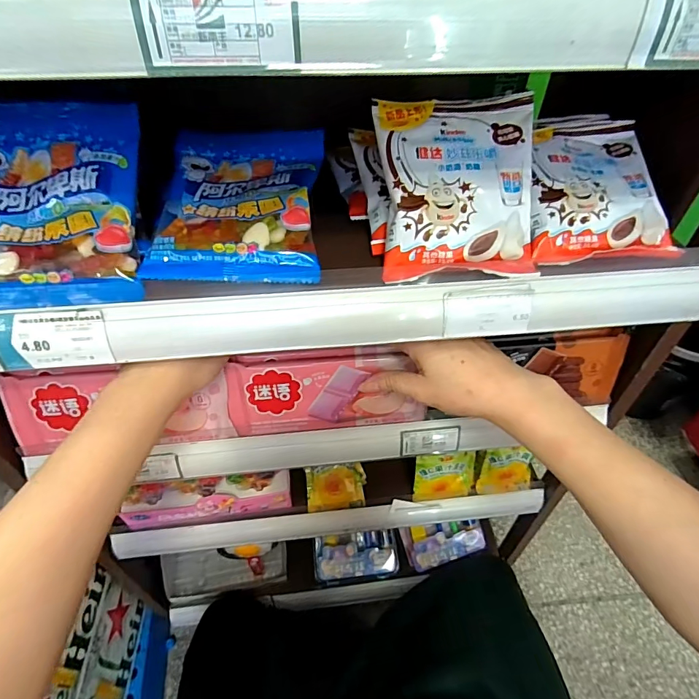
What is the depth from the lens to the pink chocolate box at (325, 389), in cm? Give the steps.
Opposite edges: (228, 413), (422, 405)
True size across the view ~ 18.8 cm
Apparent size = sqrt((422 - 228)**2 + (413 - 405)**2) = 194 px
Focal length ~ 420 px
Distance from the camera = focal length * true size / apparent size = 420 * 18.8 / 194 = 40.7 cm
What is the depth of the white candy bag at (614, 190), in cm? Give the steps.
Opposite edges: (606, 115), (606, 257)
True size across the view ~ 11.1 cm
Apparent size = 257 - 115 = 142 px
Distance from the camera = focal length * true size / apparent size = 420 * 11.1 / 142 = 32.8 cm
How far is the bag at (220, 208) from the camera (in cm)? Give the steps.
Opposite edges: (139, 269), (321, 269)
True size across the view ~ 14.1 cm
Apparent size = 321 - 139 = 182 px
Distance from the camera = focal length * true size / apparent size = 420 * 14.1 / 182 = 32.5 cm
